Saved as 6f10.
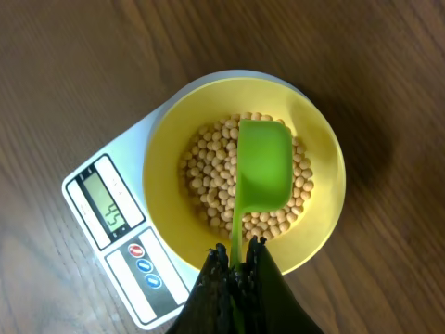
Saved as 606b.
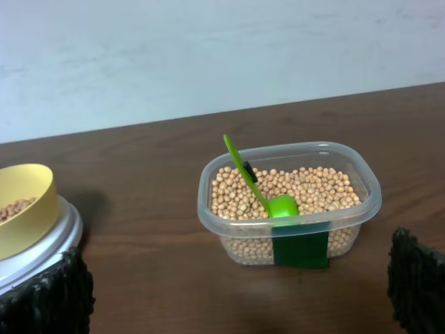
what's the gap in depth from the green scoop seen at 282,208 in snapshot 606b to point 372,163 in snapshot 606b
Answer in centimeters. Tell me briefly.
Point 372,163 in snapshot 606b sits 12.3 centimeters further back.
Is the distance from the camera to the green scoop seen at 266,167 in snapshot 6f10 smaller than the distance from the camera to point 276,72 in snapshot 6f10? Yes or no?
yes
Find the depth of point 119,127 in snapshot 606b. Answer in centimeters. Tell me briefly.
Estimated at 62.5 centimeters.
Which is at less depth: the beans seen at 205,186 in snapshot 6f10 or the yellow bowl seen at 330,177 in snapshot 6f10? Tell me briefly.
That would be the yellow bowl.
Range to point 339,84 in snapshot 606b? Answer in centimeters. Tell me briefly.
Roughly 57.7 centimeters.
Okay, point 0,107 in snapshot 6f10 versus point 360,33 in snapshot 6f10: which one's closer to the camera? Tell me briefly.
Point 360,33 in snapshot 6f10 is nearer.
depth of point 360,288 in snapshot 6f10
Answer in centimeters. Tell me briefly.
That's 23.8 centimeters.
